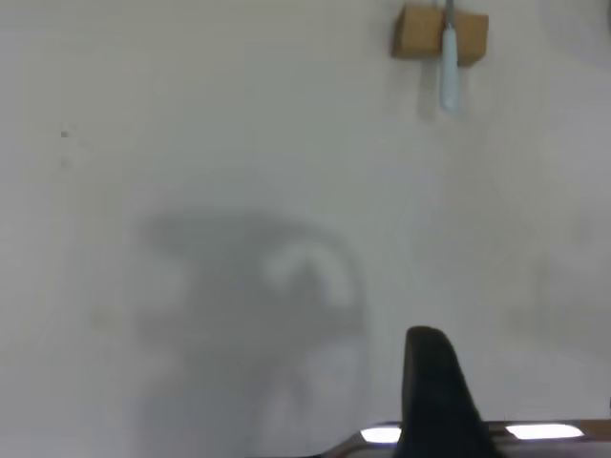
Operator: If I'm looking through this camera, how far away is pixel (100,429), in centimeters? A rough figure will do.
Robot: Roughly 43 cm.
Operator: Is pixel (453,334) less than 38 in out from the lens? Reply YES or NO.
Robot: YES
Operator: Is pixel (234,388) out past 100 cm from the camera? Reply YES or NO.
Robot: NO
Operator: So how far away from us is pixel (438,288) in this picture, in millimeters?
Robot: That's 452 mm.
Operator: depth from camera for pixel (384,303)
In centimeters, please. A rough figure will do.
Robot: Close to 45 cm.
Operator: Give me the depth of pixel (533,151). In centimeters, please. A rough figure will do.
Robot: Roughly 47 cm from the viewpoint.
